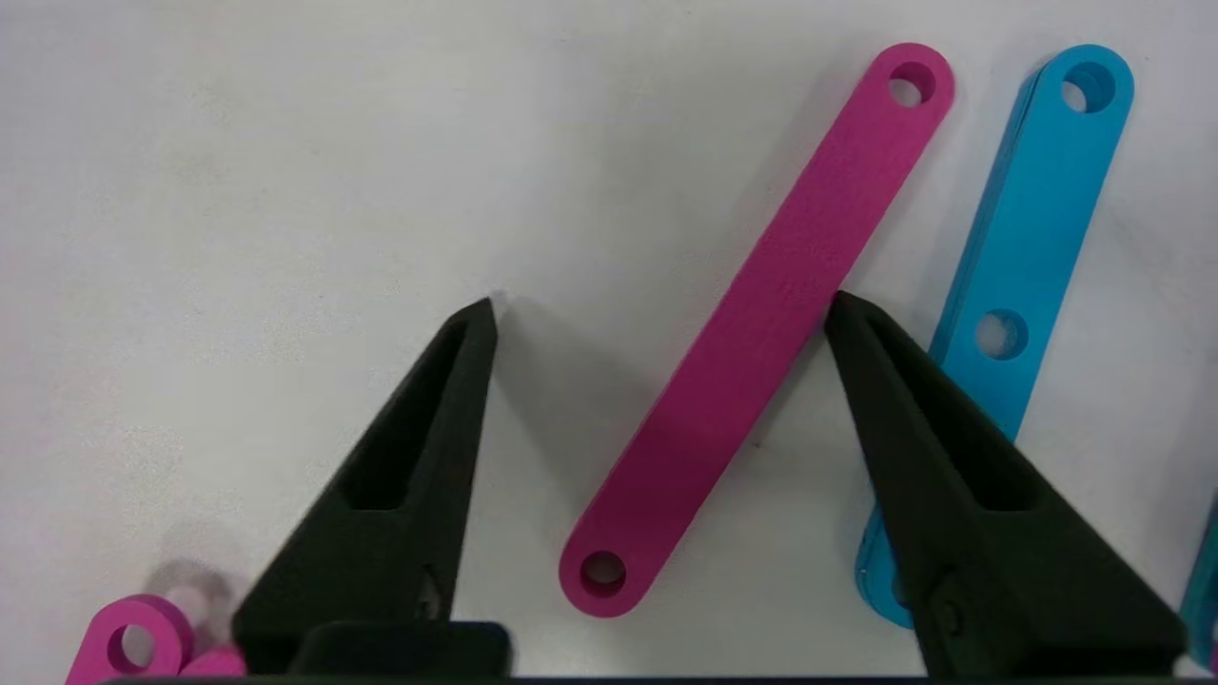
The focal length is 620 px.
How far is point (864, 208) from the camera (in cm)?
11.9
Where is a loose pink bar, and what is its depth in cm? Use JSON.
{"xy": [756, 329], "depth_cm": 11.8}
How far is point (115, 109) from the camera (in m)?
0.132
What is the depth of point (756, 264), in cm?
11.8
